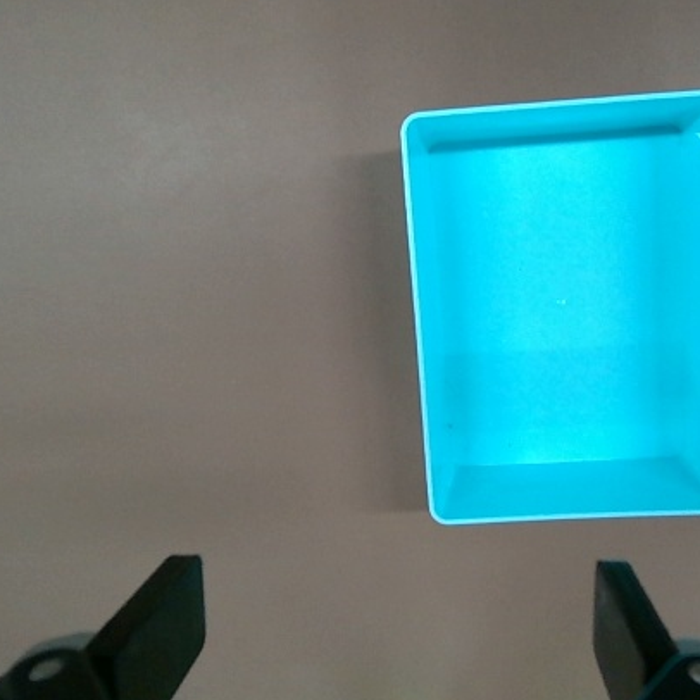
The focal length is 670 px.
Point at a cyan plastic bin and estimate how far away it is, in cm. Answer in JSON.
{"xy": [573, 223], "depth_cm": 60.1}
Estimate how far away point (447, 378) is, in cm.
62.8
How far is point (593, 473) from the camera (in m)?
0.61
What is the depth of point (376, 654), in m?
0.68
